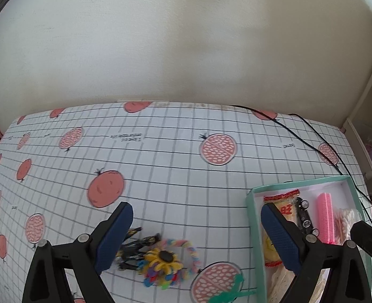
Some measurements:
Looking at this photo, what's the depth of the point at column 102, row 119?

33.8 cm

closer to camera: the point at column 212, row 93 or the worktop seen at column 170, row 167?

The worktop seen at column 170, row 167

From the camera, how far is the point at column 220, row 49?

31.6 cm

quick check: the point at column 76, row 230 or the point at column 287, row 166 closer to cam?

The point at column 76, row 230

